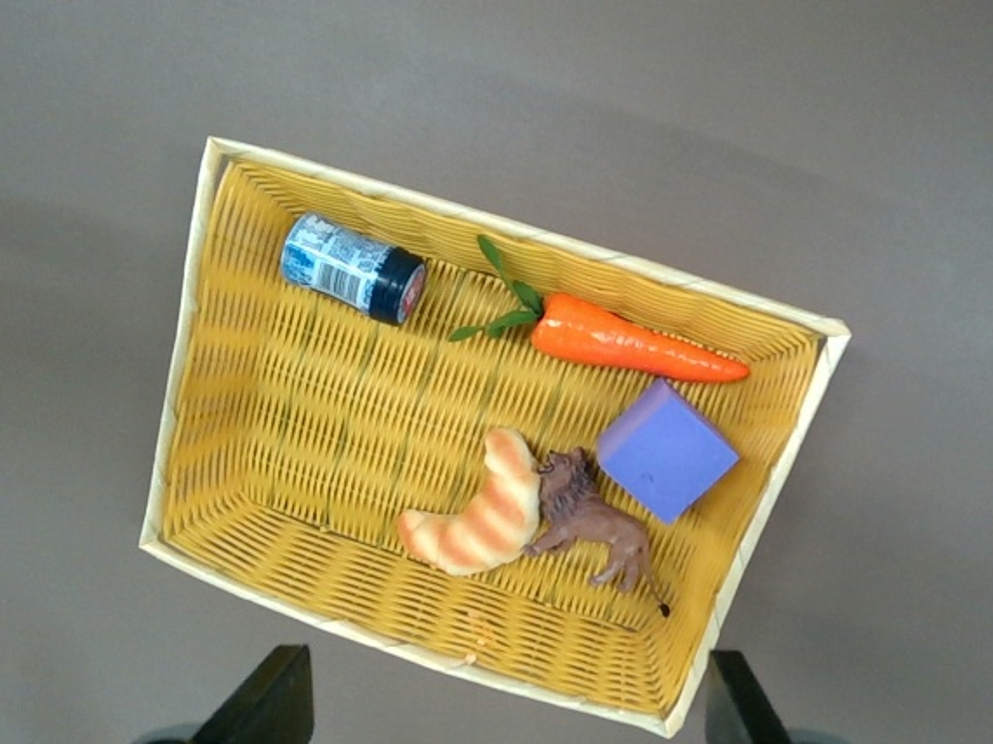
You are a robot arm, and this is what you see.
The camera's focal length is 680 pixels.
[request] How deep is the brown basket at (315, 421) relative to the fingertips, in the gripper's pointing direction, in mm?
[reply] Around 329 millimetres.
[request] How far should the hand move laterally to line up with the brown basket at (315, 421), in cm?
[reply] 16.4 centimetres left.
